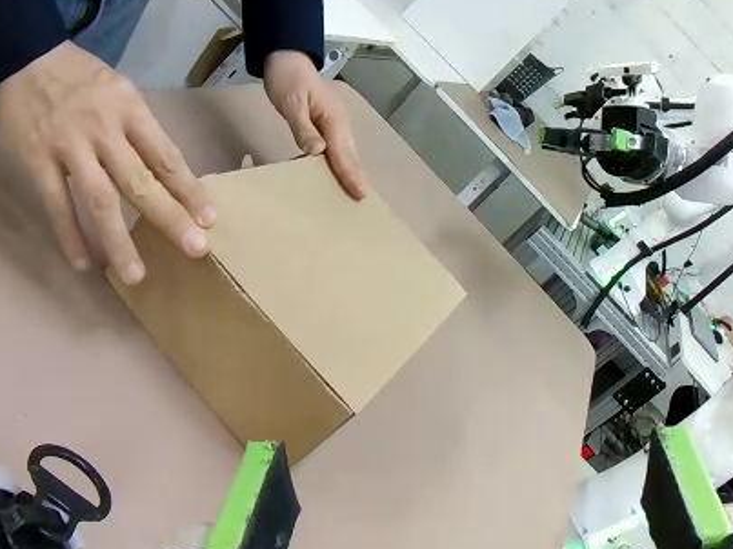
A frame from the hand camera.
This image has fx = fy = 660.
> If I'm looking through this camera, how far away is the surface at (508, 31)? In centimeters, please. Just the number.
206.3
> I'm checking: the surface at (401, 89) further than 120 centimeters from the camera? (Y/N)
Y
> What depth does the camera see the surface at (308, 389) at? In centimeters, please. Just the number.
38.0
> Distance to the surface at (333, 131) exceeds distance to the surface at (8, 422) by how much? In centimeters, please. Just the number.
26.0
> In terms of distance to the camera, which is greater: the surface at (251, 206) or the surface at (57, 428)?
surface at (251, 206)
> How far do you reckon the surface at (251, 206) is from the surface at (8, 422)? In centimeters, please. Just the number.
22.4
